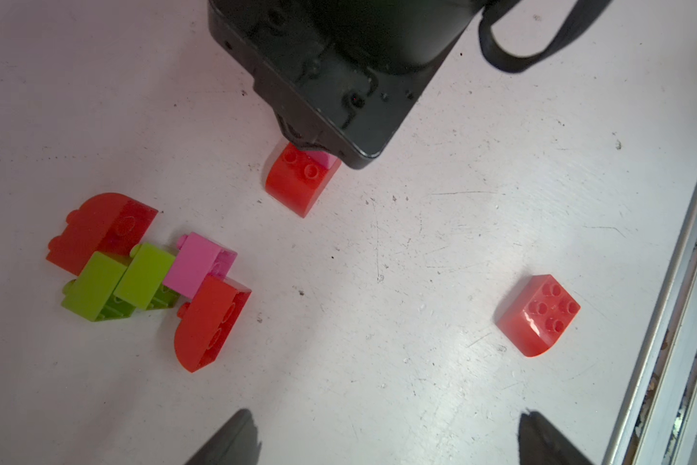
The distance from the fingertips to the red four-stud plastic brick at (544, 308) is one hundred sixty-eight millimetres.
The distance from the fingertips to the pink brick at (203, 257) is one hundred forty-three millimetres.
